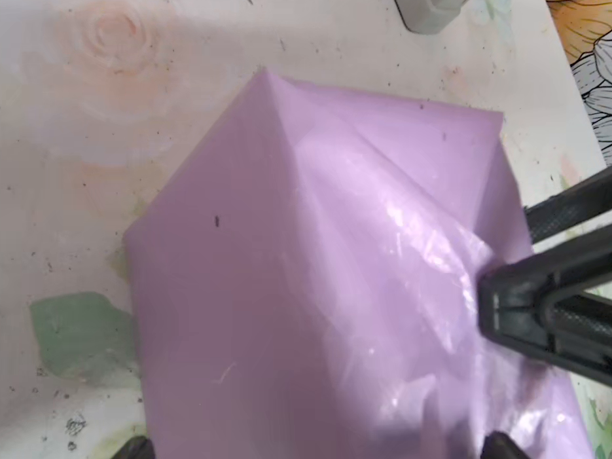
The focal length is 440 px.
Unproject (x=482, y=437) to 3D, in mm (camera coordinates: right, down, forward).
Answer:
(37, 41, 93)

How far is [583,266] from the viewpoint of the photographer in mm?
101

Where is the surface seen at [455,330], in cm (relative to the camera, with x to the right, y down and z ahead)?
(3.3, 2.0, 9.6)

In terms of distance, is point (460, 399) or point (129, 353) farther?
point (129, 353)

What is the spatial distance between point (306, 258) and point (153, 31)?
180 mm

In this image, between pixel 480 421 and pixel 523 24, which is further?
pixel 523 24

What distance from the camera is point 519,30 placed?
48.7cm

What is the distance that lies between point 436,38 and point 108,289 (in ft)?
1.073

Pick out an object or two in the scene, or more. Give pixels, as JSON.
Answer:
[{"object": "paper", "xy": [285, 310]}]

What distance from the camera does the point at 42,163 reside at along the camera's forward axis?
0.585 feet

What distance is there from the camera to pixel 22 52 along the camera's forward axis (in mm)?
182

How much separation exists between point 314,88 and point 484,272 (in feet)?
0.190

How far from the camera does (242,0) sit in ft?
0.841

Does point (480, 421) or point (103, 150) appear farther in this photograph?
point (103, 150)

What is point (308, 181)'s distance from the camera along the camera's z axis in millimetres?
89

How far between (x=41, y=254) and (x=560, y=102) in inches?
21.64

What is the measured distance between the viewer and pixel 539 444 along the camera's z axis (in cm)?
10.3

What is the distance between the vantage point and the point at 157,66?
216 mm
